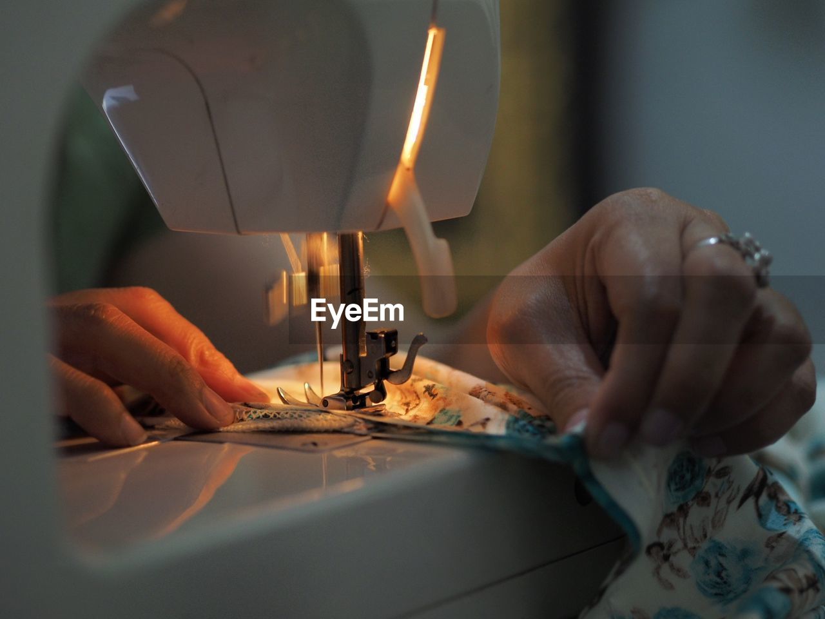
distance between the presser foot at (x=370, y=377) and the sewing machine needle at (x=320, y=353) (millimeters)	24
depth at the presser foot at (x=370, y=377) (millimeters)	307
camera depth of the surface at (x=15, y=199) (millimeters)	205
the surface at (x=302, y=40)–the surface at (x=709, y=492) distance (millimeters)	136
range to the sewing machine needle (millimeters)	326
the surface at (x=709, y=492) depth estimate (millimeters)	261
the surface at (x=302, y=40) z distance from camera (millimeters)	266
